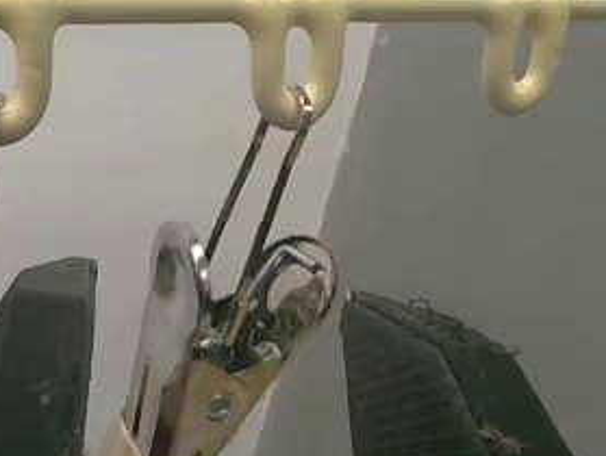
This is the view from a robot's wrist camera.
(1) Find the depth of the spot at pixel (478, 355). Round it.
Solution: About 0.09 m.
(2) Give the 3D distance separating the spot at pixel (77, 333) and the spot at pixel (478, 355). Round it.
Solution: About 0.04 m.
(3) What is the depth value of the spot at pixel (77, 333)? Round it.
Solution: 0.08 m from the camera.
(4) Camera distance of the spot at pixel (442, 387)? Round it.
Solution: I'd estimate 0.08 m.
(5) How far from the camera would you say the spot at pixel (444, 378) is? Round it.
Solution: I'd say 0.08 m.
